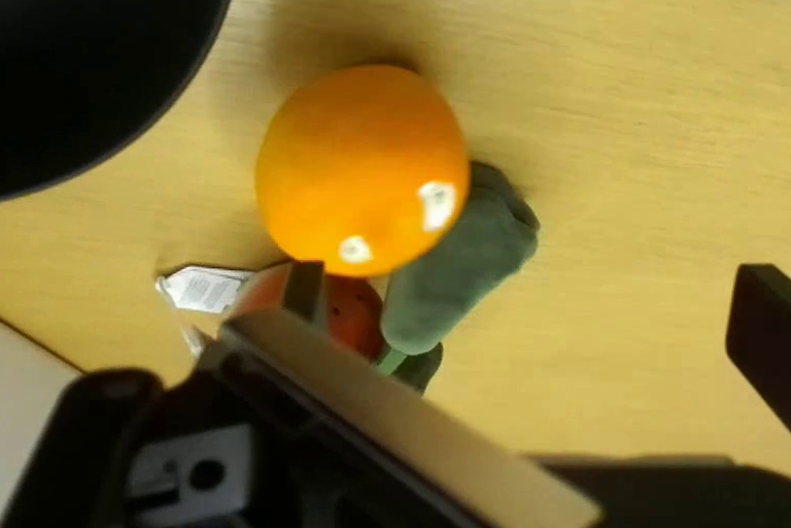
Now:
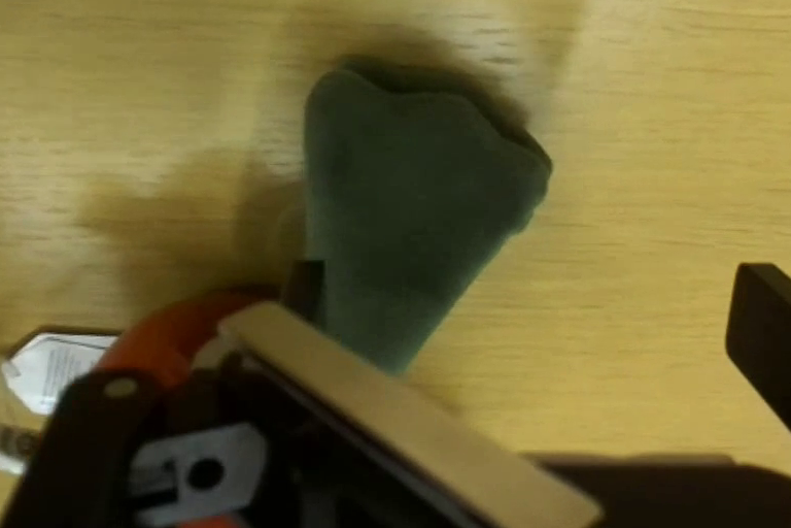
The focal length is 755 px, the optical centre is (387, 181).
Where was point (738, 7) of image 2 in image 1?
[658, 154]
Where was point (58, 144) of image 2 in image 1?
[228, 171]
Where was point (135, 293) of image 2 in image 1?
[247, 245]
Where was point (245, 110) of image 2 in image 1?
hidden
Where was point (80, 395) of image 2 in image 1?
on the gripper
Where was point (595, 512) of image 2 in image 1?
on the gripper
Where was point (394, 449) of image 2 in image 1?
on the gripper
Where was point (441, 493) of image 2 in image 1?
on the gripper
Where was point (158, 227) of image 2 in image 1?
hidden
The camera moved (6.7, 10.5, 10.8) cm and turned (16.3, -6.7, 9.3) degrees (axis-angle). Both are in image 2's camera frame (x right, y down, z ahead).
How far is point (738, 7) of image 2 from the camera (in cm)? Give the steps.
Same point in image 1: (658, 154)
Lens distortion: small
With the camera's turn undone = (658, 154) rotated by (-16.3, 6.7, -9.3) degrees = (780, 321)
Shift in y = 321 - 7 = 314 px
Pixels from centre = 321 - 181 = 140 px
Depth = (focal length * move down - pixels from centre * move ahead) / shift = (755 * 10.5 - 140 * 10.8) / 314 = (7927.5 - 1512) / 314 = 6415.5 / 314 = 20.4 cm
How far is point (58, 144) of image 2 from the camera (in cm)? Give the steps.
Same point in image 1: (228, 171)
Lens distortion: small
With the camera's turn undone = (228, 171) rotated by (-16.3, 6.7, -9.3) degrees = (332, 408)
Shift in x = 332 - 58 = 274 px
Pixels from centre = 332 - 387 = -55 px
Depth = (focal length * move right - pixels from centre * move ahead) / shift = (755 * 6.7 - (-55) * 10.8) / 274 = (5058.5 - (-594)) / 274 = 5652.5 / 274 = 20.6 cm
